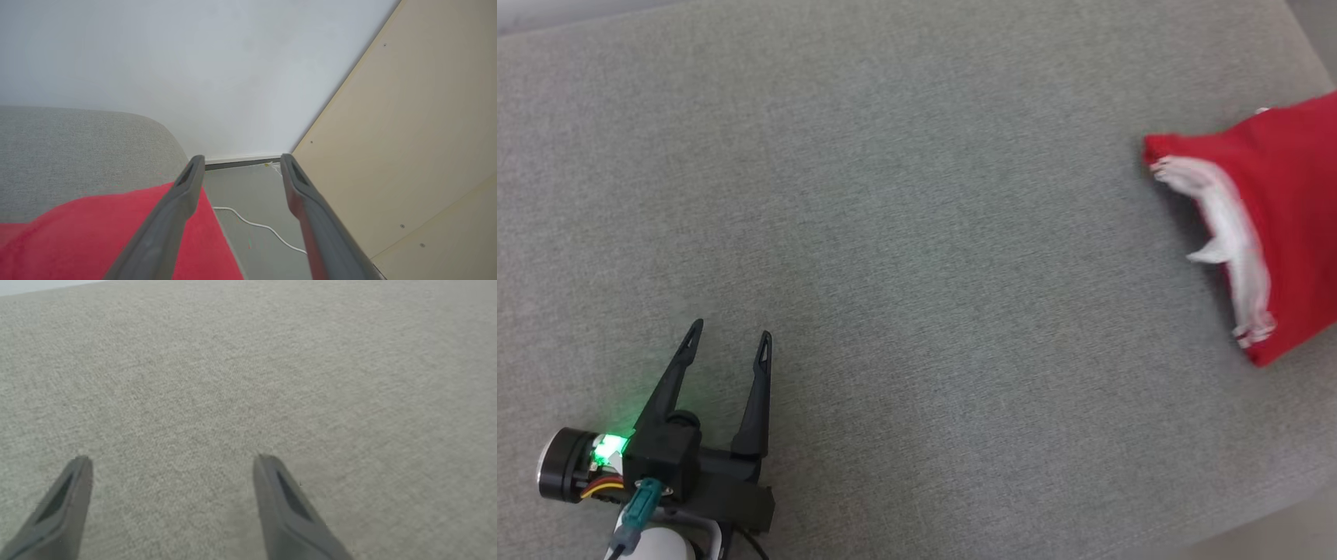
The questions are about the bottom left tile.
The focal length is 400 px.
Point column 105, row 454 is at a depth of 12.5 cm.
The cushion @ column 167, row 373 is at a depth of 16.8 cm.
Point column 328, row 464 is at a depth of 14.0 cm.
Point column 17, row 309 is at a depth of 20.9 cm.
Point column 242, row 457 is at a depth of 13.5 cm.
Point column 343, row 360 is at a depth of 19.7 cm.
